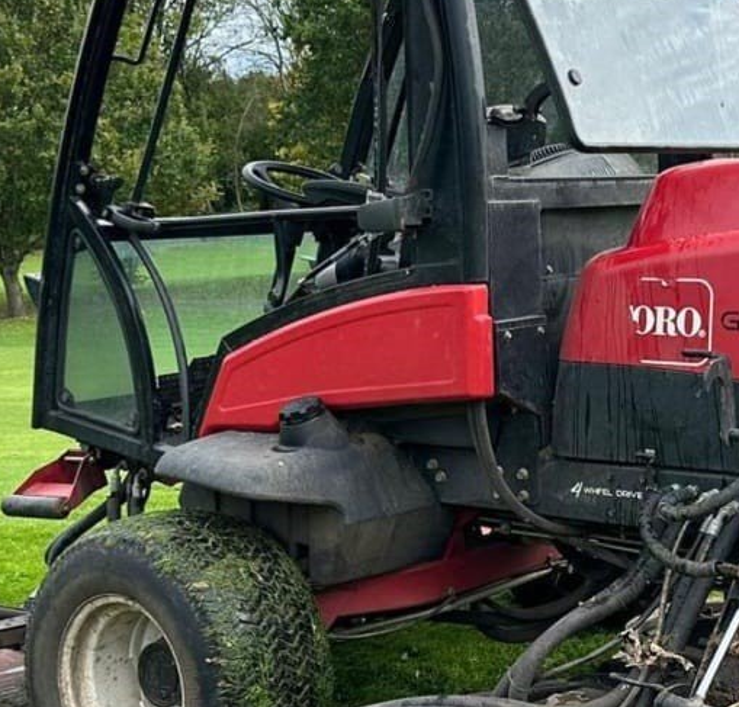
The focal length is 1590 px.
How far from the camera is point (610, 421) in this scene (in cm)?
418

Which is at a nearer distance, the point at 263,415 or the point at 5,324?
the point at 263,415

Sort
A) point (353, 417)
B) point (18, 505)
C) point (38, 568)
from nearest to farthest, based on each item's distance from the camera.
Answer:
point (353, 417)
point (18, 505)
point (38, 568)

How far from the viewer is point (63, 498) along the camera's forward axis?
5.50 m

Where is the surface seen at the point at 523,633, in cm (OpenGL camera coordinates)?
(53, -96, -543)

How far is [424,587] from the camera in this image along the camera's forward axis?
5.11m

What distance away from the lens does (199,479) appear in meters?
4.56

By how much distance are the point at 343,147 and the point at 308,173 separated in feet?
1.44

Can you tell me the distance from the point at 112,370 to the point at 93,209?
54 centimetres

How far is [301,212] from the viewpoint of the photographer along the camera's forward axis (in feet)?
17.1

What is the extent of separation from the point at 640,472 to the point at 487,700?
74 cm

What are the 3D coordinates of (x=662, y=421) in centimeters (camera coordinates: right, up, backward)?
(76, -18, -409)

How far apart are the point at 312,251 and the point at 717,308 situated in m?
1.98

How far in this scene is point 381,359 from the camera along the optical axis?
14.5ft

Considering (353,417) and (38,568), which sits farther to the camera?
(38,568)

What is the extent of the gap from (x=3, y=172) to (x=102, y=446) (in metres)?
24.7

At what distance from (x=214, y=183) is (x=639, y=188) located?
71.7 ft

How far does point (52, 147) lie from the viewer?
96.0 ft

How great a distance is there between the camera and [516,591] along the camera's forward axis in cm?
571

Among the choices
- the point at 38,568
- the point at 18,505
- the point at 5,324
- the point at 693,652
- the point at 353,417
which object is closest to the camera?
the point at 693,652

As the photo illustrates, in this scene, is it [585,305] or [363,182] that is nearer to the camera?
[585,305]

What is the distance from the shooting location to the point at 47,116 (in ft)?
96.7

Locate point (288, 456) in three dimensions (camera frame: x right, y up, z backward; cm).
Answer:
(-23, -29, -451)
